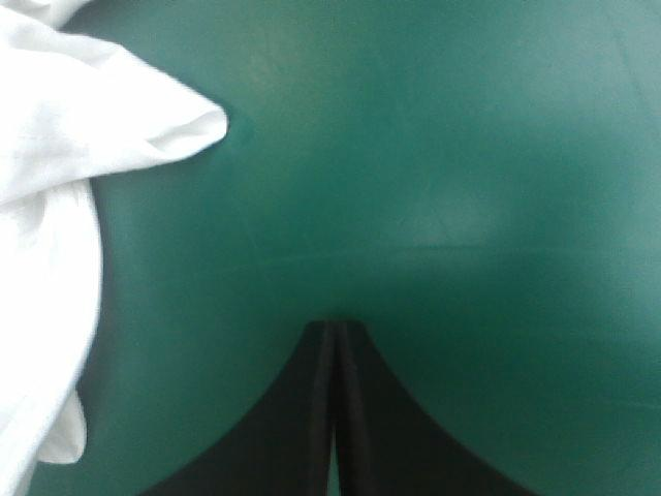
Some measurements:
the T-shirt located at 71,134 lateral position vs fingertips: Left 6.7 centimetres
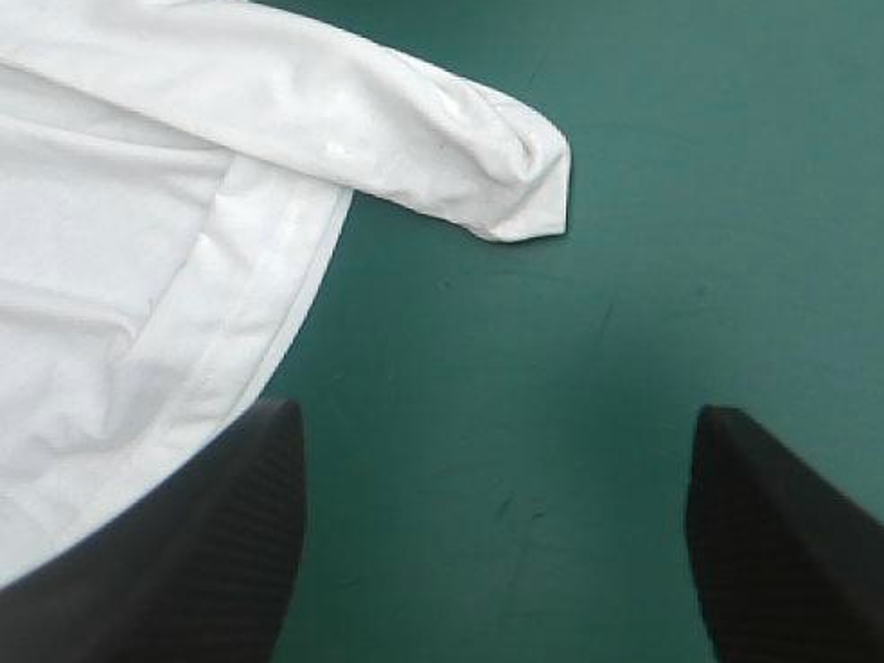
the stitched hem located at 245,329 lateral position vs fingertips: Left 10.2 centimetres
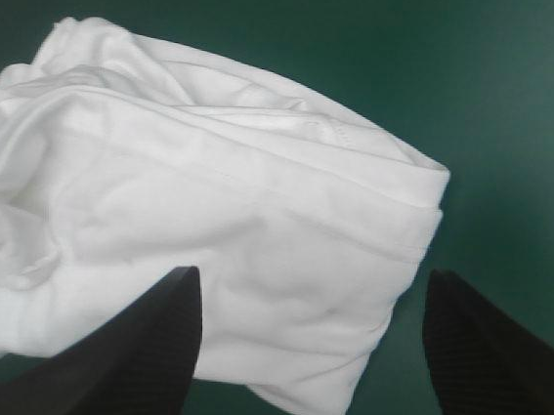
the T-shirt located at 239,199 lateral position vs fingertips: Left 3.0 centimetres
